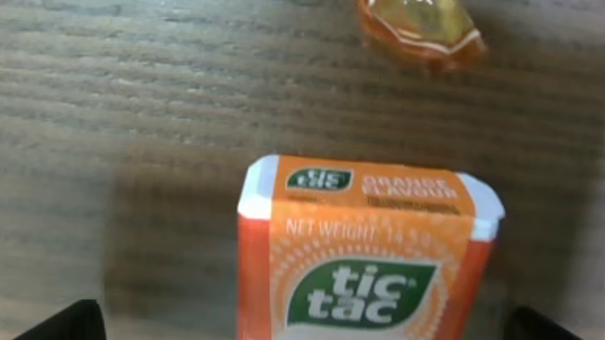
What's the distance from my viewpoint to the point at (31, 130)?
a) 0.082 m
b) 0.375 m
c) 0.175 m
a) 0.082 m
Find the depth of the point at (31, 106).
a) 0.080 m
b) 0.168 m
a) 0.080 m
Can you estimate how far the point at (31, 106) is from the point at (599, 88)?
a) 0.089 m
b) 0.047 m
a) 0.089 m
Tell me the distance from the camera to the point at (75, 198).
a) 0.318 m
b) 0.046 m
c) 0.088 m
d) 0.167 m
c) 0.088 m
What distance is the point at (389, 64) from the camera at?
a) 0.039 m
b) 0.076 m
c) 0.020 m
d) 0.149 m
b) 0.076 m
